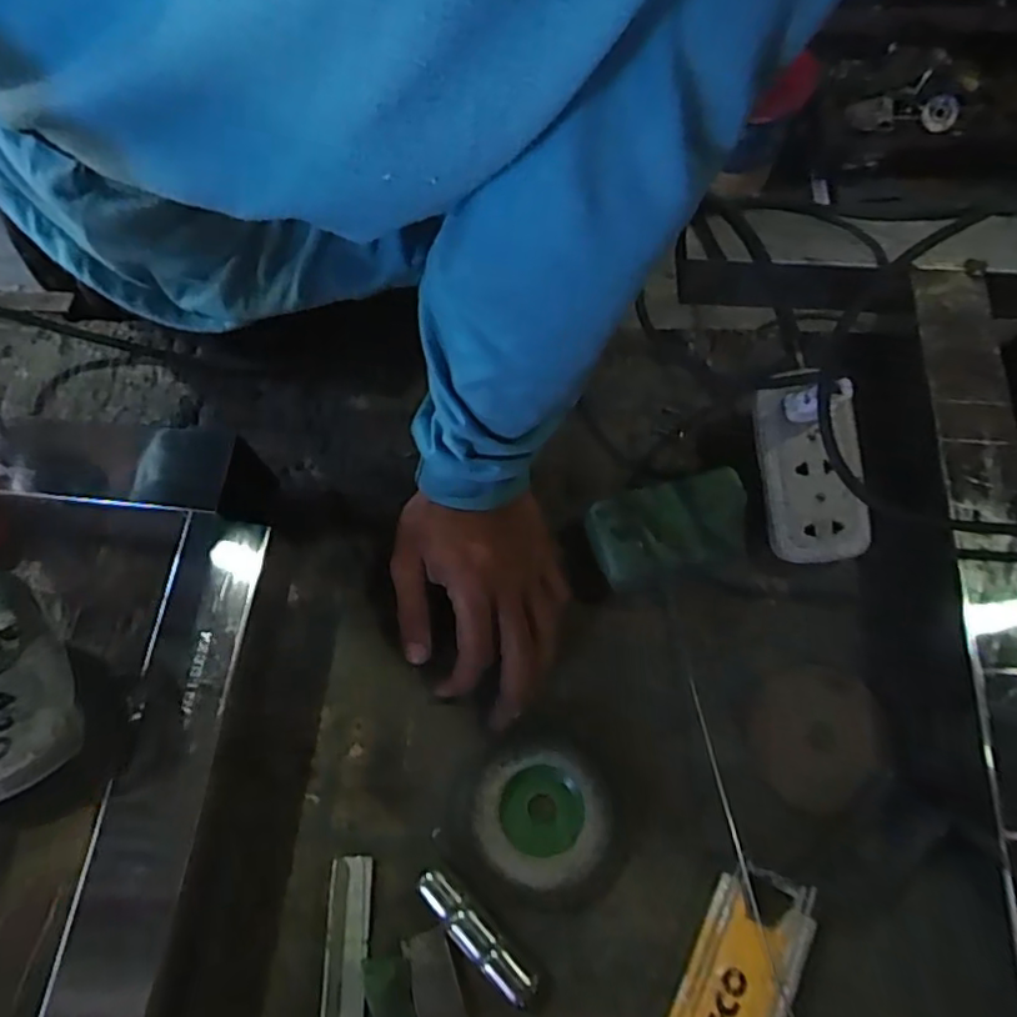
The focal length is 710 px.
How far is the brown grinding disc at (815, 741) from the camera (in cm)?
41.3
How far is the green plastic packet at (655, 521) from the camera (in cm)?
45.0
